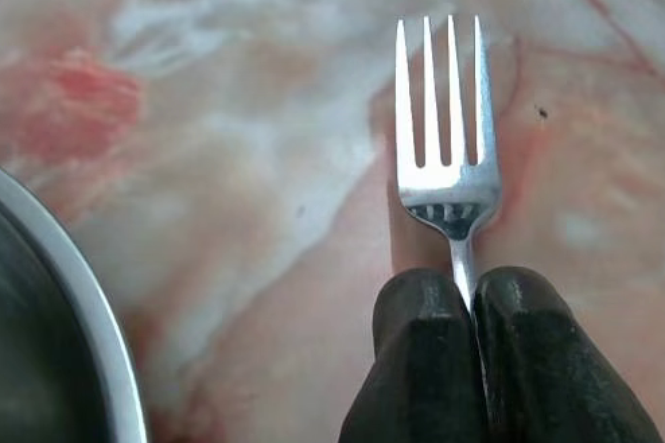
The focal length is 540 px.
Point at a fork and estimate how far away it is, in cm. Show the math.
Location: (452, 195)
Opposite edges: (398, 165), (496, 161)
Span in pixels = sqrt((496 - 398)**2 + (165 - 161)**2) = 98 px
Physical span ~ 2.3 cm
Depth = focal length * physical span / span in pixels = 540 * 2.3 / 98 = 12.7 cm
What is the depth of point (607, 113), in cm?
16.6
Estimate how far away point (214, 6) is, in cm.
18.3
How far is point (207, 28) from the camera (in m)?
0.178
